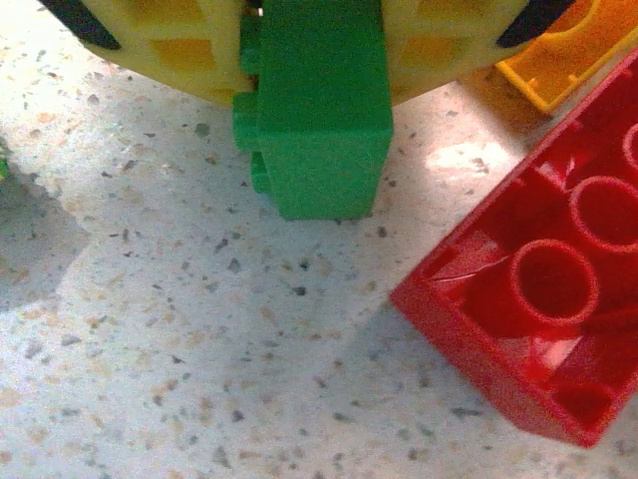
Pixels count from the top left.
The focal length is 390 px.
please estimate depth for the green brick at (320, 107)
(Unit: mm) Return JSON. {"value_mm": 61}
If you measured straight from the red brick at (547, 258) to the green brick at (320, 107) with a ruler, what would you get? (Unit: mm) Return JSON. {"value_mm": 42}
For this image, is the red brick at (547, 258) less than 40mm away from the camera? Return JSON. {"value": false}
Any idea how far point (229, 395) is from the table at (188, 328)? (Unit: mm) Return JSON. {"value_mm": 15}
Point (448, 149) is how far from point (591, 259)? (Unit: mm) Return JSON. {"value_mm": 40}
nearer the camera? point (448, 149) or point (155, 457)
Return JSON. {"value": "point (155, 457)"}
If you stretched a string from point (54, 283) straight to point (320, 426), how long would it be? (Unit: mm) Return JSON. {"value_mm": 59}
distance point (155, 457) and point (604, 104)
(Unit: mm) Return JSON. {"value_mm": 104}
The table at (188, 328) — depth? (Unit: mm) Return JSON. {"value_mm": 75}
